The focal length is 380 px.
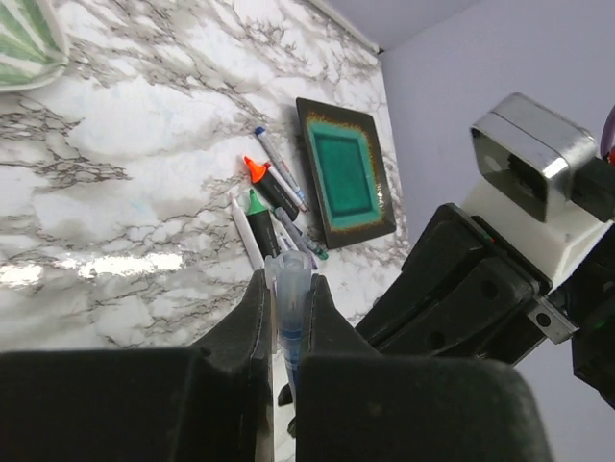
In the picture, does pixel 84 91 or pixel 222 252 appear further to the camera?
pixel 222 252

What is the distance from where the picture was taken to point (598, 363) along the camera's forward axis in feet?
0.708

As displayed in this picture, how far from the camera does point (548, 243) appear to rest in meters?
0.160

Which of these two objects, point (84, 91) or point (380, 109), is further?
point (380, 109)

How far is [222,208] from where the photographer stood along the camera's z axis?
1.302 ft

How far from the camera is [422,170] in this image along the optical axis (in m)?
0.788

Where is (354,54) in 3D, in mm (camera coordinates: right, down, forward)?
(83, -339, 702)

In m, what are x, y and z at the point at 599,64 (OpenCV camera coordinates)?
(0.469, -0.276, 0.605)

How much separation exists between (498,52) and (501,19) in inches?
2.35

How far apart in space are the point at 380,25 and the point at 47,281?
0.744 meters

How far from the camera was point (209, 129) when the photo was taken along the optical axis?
1.319ft

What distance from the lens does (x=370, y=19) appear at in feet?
2.391

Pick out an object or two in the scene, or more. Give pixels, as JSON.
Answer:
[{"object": "pen cap", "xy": [289, 269]}]

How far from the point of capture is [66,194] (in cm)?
28.3

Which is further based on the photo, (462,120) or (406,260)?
(462,120)

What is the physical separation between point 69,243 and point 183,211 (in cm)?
10.3

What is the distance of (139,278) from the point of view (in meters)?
0.316

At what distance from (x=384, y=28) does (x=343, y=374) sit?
2.827 ft
